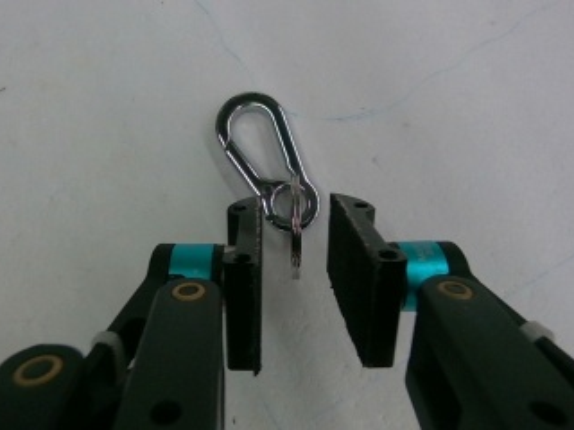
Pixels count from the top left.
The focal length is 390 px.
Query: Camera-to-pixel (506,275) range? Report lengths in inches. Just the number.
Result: 5.0
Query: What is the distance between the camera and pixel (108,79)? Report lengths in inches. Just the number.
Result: 5.1
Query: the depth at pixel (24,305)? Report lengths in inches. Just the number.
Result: 4.8
